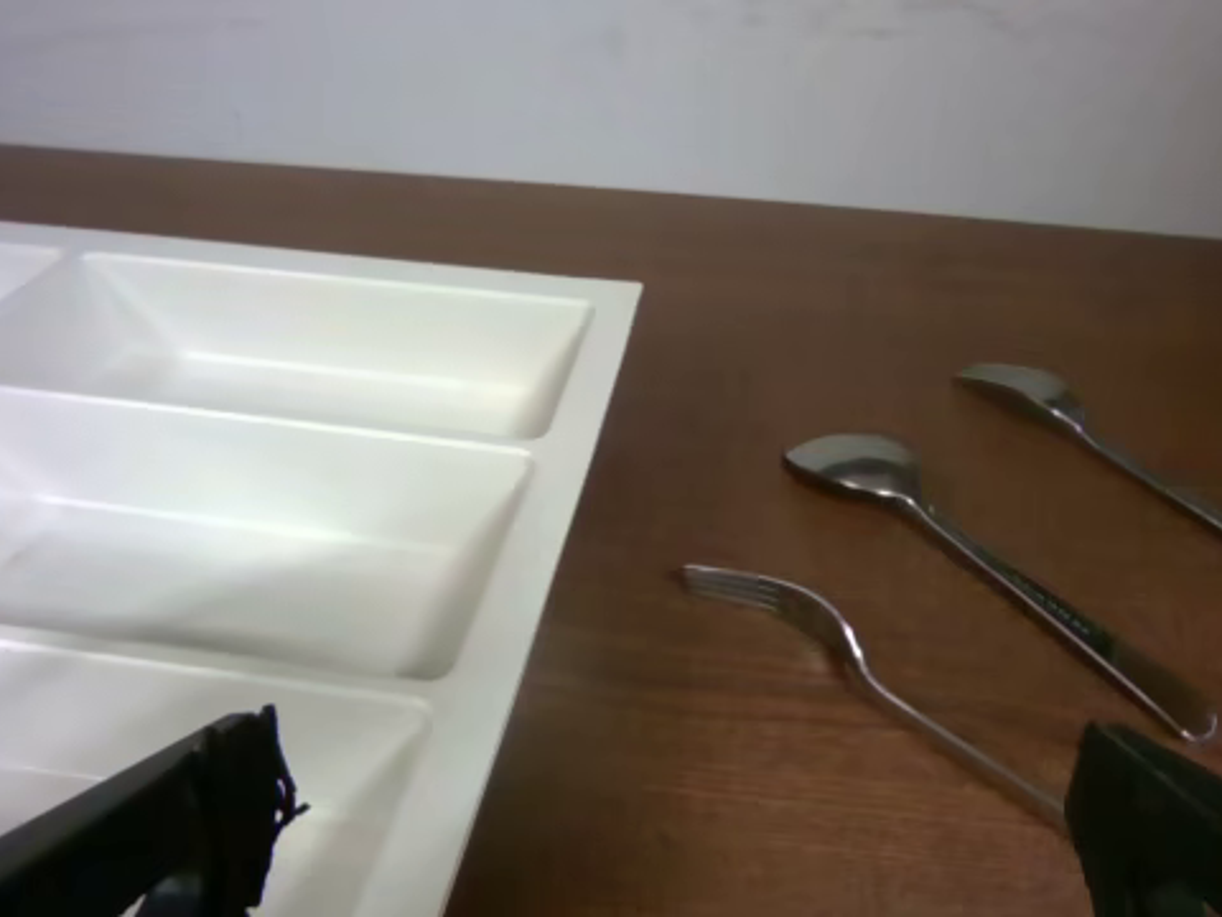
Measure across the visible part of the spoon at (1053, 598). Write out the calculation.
True span ≈ 17.6 cm
Edge pixels: (817, 438), (1207, 702)
Apparent span = √((1207 − 817)² + (702 − 438)²) = 471 px
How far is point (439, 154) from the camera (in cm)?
58.8
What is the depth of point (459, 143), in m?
0.583
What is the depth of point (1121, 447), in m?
0.386
